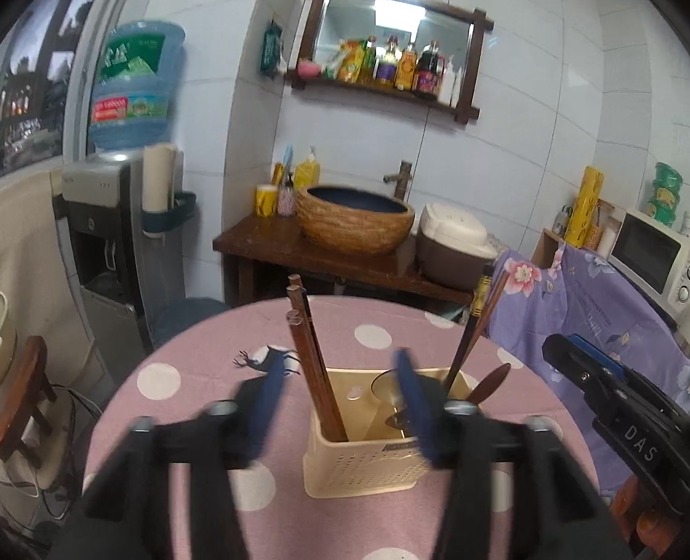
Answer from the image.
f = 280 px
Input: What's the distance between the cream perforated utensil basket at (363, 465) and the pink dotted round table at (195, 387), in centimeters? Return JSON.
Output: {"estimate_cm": 26.6}
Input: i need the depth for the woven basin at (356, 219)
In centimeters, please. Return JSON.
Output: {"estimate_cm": 73.4}
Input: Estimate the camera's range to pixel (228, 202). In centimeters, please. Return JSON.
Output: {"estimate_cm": 82.0}
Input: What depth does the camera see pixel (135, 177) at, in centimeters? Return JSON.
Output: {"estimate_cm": 51.7}
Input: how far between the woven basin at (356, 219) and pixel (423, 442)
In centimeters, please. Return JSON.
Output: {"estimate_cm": 69.1}
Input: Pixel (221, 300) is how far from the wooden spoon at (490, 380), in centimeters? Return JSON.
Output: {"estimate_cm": 94.1}
